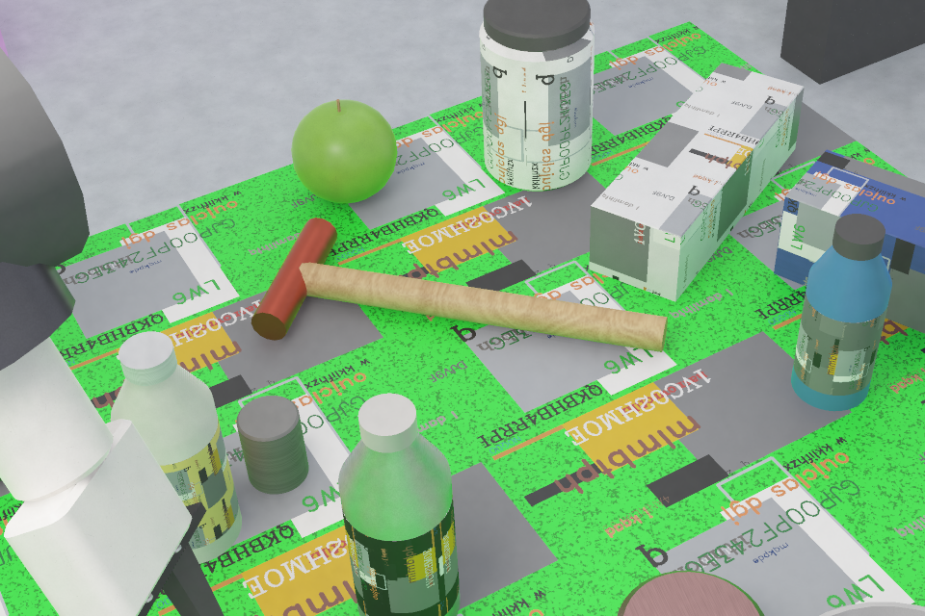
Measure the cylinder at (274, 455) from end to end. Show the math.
Real span ~ 6.4 cm
Edge pixels: (263, 397), (282, 493)
Span in pixels = sqrt((282 - 263)**2 + (493 - 397)**2) = 98 px
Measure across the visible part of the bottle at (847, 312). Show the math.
Real span ~ 5.0 cm
Edge pixels: (803, 304), (884, 320)
Span in pixels = sqrt((884 - 803)**2 + (320 - 304)**2) = 83 px
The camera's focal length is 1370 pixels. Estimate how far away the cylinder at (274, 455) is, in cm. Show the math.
Depth = focal length * real span / span in pixels = 1370 * 6.4 / 98 = 89.5 cm
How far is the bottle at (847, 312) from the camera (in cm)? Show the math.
Depth = focal length * real span / span in pixels = 1370 * 5.0 / 83 = 82.5 cm
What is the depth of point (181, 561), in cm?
61.5
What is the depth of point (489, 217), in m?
1.08
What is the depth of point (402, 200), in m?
1.10
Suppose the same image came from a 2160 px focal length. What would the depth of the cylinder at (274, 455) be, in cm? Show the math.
Depth = focal length * real span / span in pixels = 2160 * 6.4 / 98 = 141.1 cm
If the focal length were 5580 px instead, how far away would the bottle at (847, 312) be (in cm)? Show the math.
Depth = focal length * real span / span in pixels = 5580 * 5.0 / 83 = 336.1 cm
